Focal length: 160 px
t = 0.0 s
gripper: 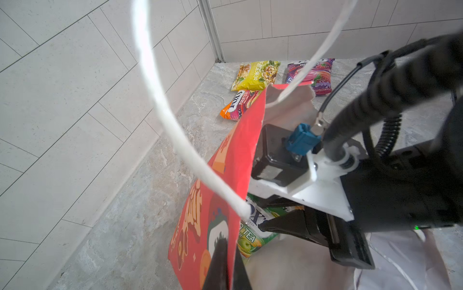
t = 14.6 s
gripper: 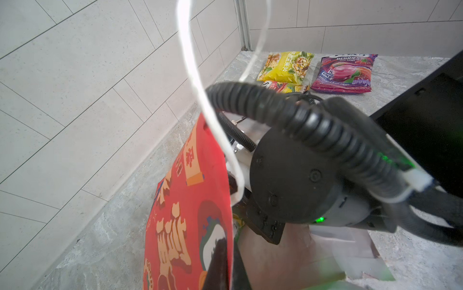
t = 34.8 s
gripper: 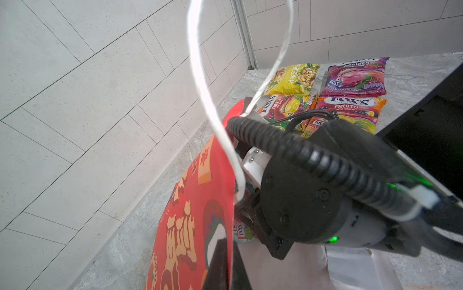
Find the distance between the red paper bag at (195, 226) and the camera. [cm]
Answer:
11.3 centimeters
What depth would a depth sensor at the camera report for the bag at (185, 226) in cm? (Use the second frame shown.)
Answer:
11.7 centimeters
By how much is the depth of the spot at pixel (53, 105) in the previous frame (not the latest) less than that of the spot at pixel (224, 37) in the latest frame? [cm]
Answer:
27.6 centimeters
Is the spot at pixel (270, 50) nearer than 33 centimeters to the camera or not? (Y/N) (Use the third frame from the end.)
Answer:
N
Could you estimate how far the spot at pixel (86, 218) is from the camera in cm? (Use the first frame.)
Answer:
47.9 centimeters
